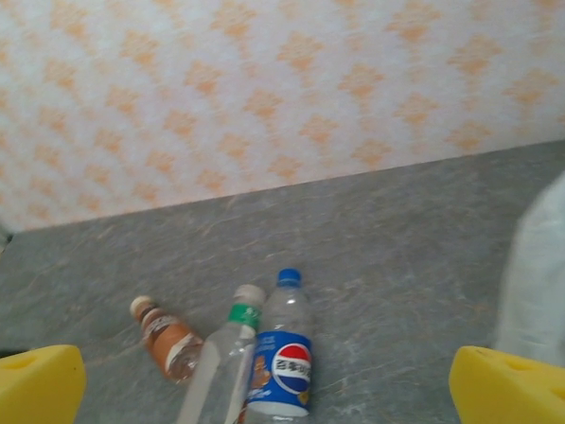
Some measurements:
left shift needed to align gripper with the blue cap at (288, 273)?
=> no
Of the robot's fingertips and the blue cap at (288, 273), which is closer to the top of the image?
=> the blue cap at (288, 273)
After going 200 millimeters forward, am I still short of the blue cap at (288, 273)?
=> yes
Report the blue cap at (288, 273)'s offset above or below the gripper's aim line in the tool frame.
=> down by 195 millimeters
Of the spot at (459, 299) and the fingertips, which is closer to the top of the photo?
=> the spot at (459, 299)
